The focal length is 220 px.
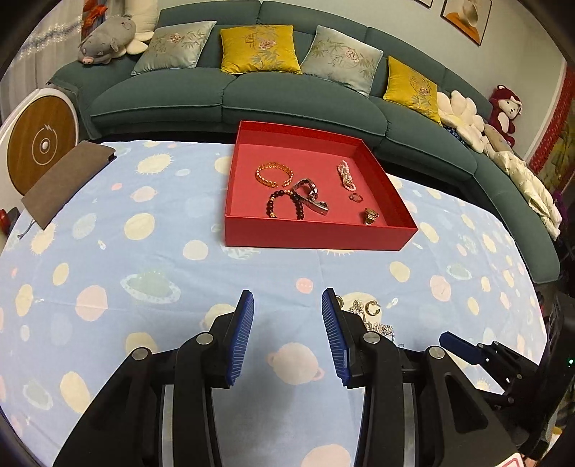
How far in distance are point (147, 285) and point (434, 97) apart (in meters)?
1.659

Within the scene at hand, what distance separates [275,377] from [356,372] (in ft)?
0.437

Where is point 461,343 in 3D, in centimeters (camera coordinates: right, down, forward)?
(17.0, 10.0, 15.3)

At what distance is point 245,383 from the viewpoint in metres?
0.162

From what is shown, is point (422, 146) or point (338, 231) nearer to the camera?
point (338, 231)

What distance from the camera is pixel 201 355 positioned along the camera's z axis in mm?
67

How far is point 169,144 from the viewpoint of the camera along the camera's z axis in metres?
0.354

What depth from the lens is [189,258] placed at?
22.6cm

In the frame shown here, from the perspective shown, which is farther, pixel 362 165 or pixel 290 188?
pixel 362 165

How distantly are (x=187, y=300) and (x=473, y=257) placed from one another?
0.486 metres

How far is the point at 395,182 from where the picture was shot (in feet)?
1.353

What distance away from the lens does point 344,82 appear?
3.132 feet

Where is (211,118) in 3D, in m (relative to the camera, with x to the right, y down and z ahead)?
(-0.313, -0.500, 0.765)

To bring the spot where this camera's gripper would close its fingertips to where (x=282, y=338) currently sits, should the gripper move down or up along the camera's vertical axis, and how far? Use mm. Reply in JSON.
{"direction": "down", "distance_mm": 56}

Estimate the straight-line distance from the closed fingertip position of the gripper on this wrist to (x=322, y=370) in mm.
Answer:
104

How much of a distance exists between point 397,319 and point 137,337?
27.8 cm

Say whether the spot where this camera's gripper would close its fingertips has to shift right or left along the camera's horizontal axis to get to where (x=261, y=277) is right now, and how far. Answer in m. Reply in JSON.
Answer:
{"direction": "left", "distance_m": 0.028}

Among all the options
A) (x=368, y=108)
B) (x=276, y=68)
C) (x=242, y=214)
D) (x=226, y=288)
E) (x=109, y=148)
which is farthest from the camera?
(x=276, y=68)

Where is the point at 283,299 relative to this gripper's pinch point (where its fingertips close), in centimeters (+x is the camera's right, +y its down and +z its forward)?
(-0.5, 2.3, 8.9)

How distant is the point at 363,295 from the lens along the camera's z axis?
0.239 meters

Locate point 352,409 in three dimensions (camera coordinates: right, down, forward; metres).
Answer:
(0.059, 0.157, 0.159)

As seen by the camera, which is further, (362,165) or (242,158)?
(362,165)

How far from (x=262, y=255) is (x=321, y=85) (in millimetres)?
966

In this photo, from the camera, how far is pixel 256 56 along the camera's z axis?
82.1cm

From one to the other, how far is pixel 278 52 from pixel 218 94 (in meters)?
0.473

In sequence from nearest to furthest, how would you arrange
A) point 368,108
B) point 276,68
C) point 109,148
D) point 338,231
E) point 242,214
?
point 338,231, point 242,214, point 109,148, point 368,108, point 276,68

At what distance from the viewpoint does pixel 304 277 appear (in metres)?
0.241
